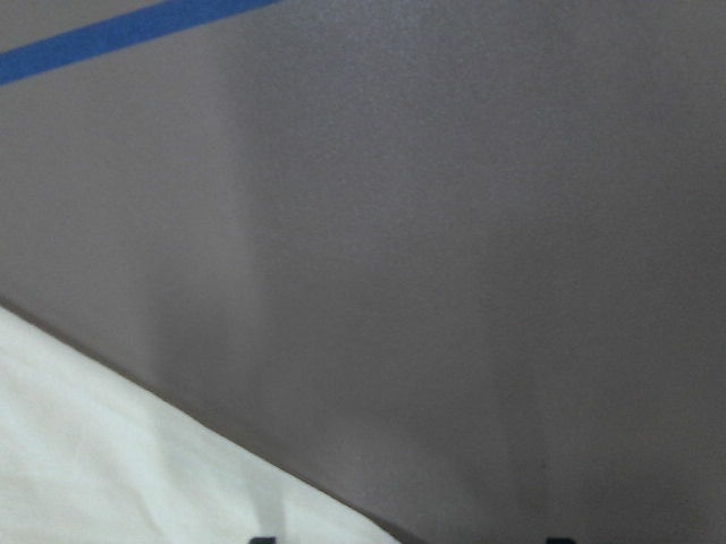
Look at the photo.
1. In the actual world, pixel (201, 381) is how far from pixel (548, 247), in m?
0.11 m
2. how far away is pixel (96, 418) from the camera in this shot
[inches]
7 in
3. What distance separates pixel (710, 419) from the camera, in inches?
6 in
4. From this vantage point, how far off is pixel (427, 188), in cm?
15 cm
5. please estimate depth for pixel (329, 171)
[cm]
16 cm
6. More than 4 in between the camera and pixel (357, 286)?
yes
